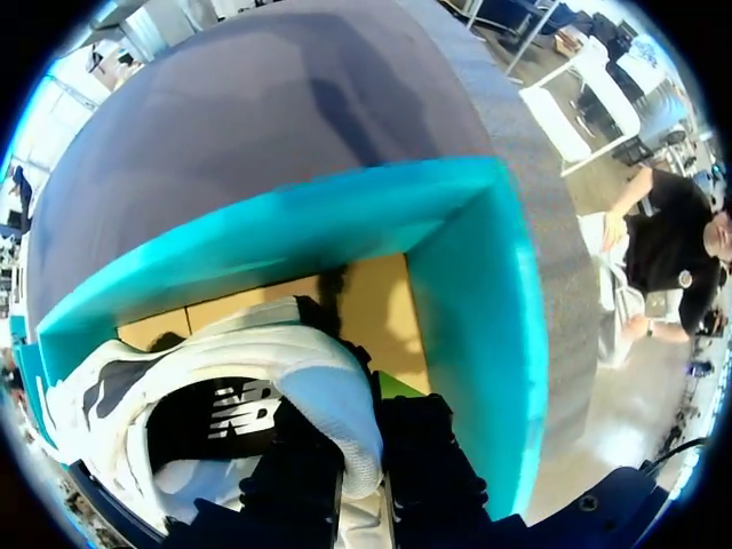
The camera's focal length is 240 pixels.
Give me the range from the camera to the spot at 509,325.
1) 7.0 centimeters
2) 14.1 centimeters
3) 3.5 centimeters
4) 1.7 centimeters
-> 1)
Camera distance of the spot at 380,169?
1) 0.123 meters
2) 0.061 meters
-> 2)
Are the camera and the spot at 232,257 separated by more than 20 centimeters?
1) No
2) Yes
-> 1)
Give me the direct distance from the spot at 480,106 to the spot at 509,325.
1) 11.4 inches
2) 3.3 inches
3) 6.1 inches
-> 1)
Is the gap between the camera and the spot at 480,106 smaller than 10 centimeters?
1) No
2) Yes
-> 1)
